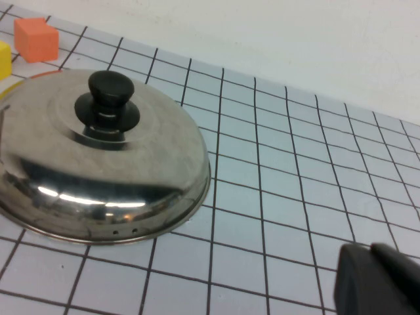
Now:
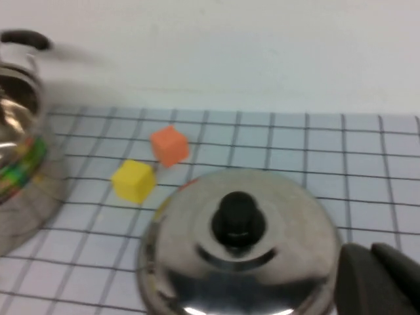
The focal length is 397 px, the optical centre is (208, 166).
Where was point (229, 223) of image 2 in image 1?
[100, 96]
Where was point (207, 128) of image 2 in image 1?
[84, 41]
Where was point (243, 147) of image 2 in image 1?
[122, 68]
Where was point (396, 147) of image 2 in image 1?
[264, 103]
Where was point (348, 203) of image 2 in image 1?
[218, 133]
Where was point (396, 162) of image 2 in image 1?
[263, 113]
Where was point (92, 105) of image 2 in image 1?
out of view
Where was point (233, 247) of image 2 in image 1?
[98, 127]
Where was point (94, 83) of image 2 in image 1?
out of view
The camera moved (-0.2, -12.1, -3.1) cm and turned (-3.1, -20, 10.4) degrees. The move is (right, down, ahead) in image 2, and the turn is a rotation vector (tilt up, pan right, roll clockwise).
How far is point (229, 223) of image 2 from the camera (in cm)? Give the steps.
Same point in image 1: (100, 96)
Lens distortion: small
Corrected for the turn = (100, 96) rotated by (3.1, 20, -10.4) degrees = (228, 84)
Parallax in y = 84 − 223 = -139 px
Pixels from centre = 84 − 166 = -82 px
Depth = (focal length × move down − pixels from centre × move ahead) / parallax = (397 × (-12.1) − (-82) × (-3.1)) / (-139) = (-4803.7 − 254.2) / (-139) = -5057.9 / (-139) = 36.4 cm
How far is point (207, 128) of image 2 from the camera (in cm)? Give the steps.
Same point in image 1: (84, 41)
Lens distortion: small
Corrected for the turn = (84, 41) rotated by (3.1, 20, -10.4) degrees = (203, 36)
Parallax in y = 36 − 128 = -92 px
Pixels from centre = 36 − 166 = -130 px
Depth = (focal length × move down − pixels from centre × move ahead) / parallax = (397 × (-12.1) − (-130) × (-3.1)) / (-92) = (-4803.7 − 403) / (-92) = -5206.7 / (-92) = 56.6 cm
